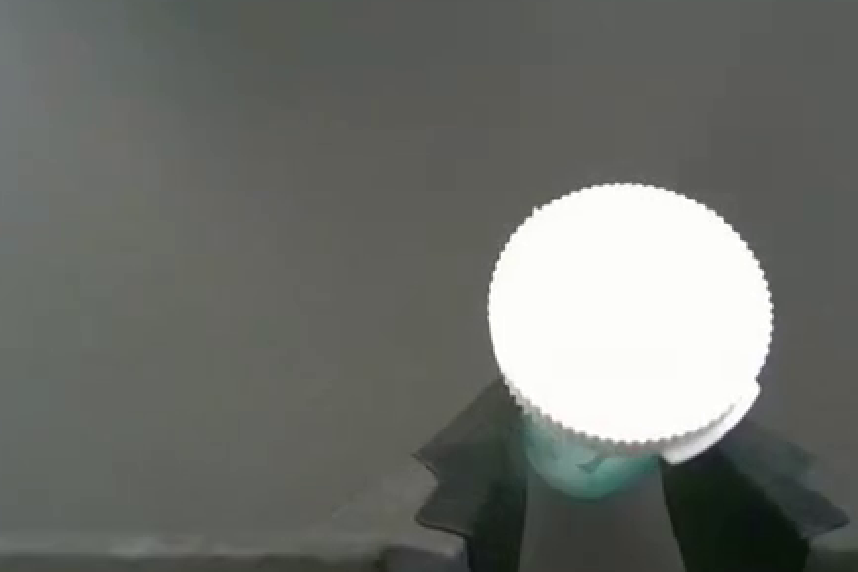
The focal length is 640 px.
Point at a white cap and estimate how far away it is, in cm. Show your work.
Position in the image: (631, 309)
Endpoints: (596, 445), (660, 190)
Size in pixels = sqrt((660 - 596)^2 + (445 - 190)^2) = 263 px
True size ≈ 2.8 cm
Depth = focal length * true size / size in pixels = 640 * 2.8 / 263 = 6.8 cm
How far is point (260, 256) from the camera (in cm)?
16.7
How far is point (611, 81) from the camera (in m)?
0.193
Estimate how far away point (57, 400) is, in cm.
15.1
